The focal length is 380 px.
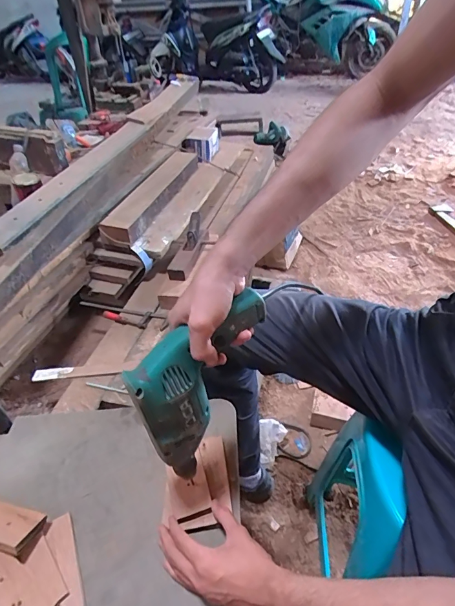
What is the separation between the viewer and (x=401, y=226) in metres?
1.880

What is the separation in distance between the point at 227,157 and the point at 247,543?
2.072 meters

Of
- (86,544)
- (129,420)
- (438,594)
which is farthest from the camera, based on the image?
(129,420)

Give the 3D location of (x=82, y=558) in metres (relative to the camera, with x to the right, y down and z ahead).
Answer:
(-0.191, 0.336, 0.495)

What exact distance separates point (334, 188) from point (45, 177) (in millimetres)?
1332

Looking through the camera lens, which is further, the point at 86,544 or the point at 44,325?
the point at 44,325

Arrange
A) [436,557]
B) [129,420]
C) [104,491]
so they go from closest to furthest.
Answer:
[436,557] < [104,491] < [129,420]

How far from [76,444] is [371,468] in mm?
460

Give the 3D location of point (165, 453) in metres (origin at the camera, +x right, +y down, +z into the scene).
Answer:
(-0.072, 0.174, 0.435)

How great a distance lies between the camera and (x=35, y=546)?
19.43 inches

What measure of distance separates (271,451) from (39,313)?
2.825ft

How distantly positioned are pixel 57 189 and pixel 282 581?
1.206 m

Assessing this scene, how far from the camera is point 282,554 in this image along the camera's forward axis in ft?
2.767

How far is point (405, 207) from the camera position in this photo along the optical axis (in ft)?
6.557

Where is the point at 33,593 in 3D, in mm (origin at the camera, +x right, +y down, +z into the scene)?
(-232, 347, 450)

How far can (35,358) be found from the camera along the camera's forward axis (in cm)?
136.2

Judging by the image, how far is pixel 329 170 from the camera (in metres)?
0.397

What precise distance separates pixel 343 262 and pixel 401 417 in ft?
4.177

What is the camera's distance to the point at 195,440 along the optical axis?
445mm

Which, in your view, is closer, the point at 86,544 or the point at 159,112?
the point at 86,544

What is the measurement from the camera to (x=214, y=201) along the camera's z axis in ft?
5.992

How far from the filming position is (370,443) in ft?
1.727

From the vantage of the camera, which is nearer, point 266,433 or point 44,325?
point 266,433
